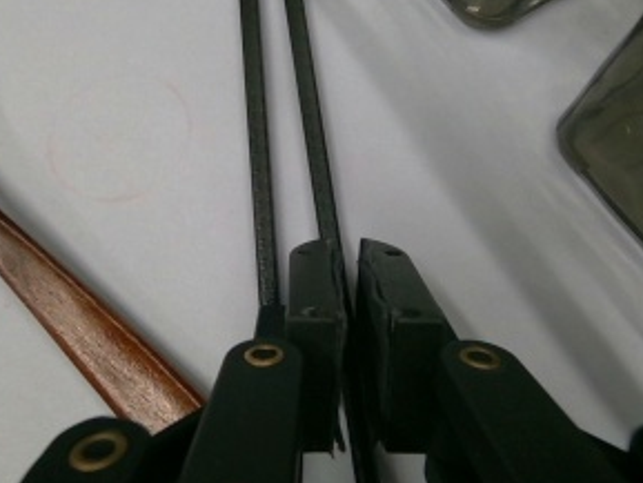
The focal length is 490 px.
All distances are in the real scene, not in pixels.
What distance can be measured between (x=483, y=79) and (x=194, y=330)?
0.099m

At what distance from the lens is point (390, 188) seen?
121mm

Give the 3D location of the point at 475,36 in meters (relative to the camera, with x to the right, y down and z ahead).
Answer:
(0.042, -0.057, 0.136)

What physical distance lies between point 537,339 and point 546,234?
0.025 m

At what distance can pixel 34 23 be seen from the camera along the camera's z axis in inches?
5.52

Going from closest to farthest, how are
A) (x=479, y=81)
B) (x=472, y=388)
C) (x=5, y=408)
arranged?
(x=472, y=388) → (x=5, y=408) → (x=479, y=81)

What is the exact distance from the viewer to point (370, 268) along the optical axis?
0.284 ft

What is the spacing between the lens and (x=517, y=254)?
115 mm

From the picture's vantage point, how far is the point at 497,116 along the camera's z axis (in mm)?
127

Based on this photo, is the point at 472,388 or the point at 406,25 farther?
the point at 406,25

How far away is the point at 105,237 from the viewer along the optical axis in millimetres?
118

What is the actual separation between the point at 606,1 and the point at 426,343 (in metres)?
0.124

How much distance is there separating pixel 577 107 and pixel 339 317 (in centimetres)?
8.2

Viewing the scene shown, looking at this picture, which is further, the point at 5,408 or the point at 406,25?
the point at 406,25

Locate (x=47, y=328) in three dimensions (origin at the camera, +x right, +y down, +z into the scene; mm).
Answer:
(-61, 20, 105)

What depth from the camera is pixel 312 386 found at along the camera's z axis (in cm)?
7.3

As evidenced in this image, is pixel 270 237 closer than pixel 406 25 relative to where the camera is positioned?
Yes

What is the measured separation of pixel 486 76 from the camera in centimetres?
13.1

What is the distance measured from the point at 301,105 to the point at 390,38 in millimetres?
33

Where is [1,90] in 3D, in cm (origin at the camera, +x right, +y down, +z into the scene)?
(-9.2, -4.3, 13.3)

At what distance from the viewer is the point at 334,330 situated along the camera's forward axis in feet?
0.237

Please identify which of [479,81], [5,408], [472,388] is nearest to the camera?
[472,388]

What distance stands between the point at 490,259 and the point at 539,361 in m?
0.025
